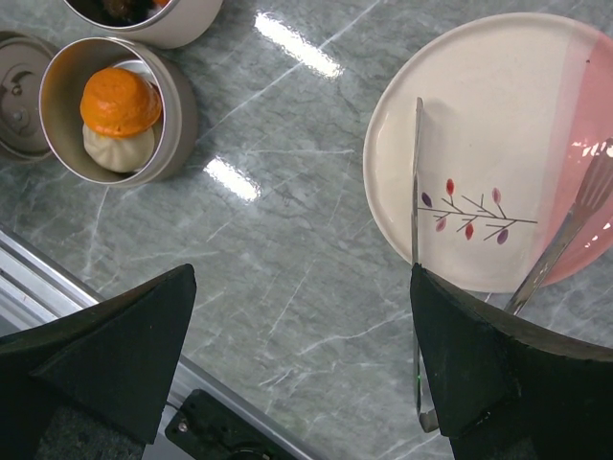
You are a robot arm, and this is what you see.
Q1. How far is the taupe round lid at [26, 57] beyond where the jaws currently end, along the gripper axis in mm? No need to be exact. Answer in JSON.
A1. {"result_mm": 258}

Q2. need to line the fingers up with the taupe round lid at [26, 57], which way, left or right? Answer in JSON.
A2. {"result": "left"}

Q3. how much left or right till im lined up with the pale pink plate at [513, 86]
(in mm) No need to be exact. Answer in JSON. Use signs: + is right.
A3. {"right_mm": 154}

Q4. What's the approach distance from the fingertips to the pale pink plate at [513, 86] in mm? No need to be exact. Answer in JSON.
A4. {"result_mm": 180}

